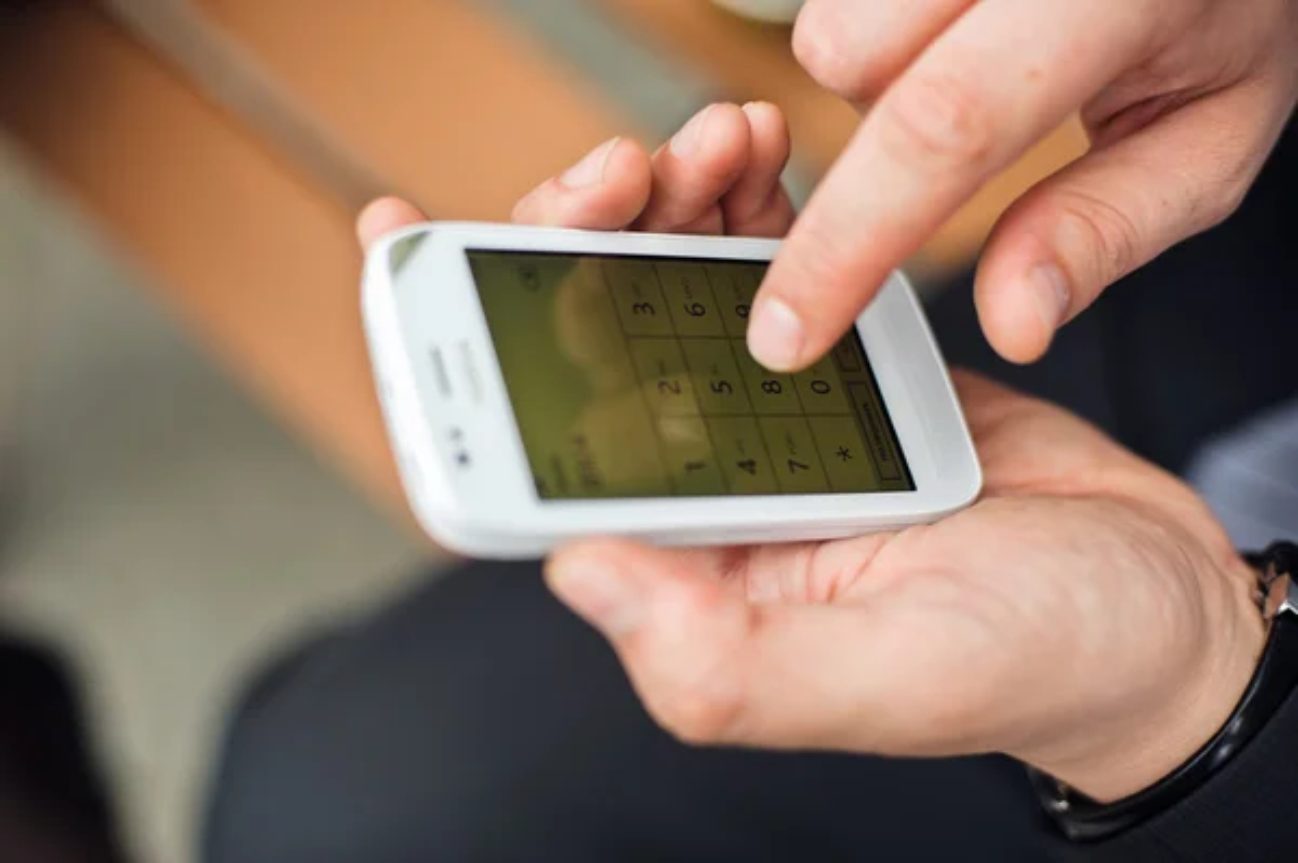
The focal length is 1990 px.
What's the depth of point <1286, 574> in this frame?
Approximately 15.1 inches.
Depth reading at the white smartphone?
That's 14.7 inches.
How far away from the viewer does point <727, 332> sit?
Around 15.4 inches.
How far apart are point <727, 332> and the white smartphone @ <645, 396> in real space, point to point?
Looks like 1.1 inches.
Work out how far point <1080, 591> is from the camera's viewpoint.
I'd estimate 13.6 inches.
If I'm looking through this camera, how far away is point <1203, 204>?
Close to 15.0 inches.
